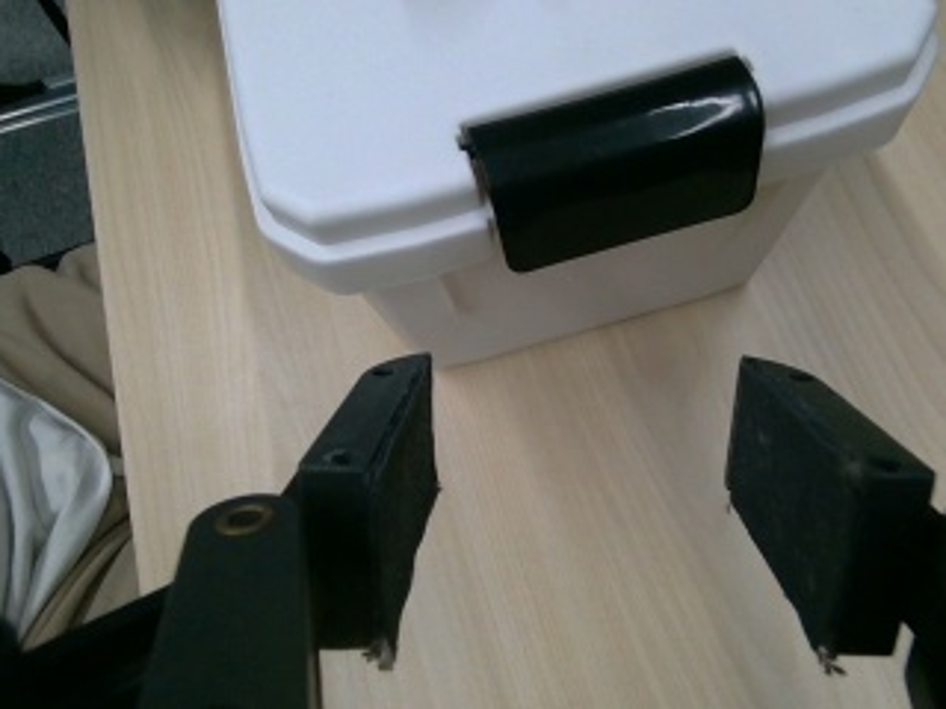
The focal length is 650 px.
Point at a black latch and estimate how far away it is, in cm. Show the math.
Location: (613, 169)
Endpoints: (491, 201), (763, 128)
Apparent size = √((763 − 491)² + (201 − 128)²) = 282 px
True size ≈ 6.8 cm
Distance from the camera = focal length × true size ÷ apparent size = 650 × 6.8 ÷ 282 = 15.7 cm
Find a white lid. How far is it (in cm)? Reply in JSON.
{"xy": [365, 78], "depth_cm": 16.2}
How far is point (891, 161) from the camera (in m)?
0.306
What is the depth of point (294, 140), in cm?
15.9
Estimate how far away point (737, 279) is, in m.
0.280
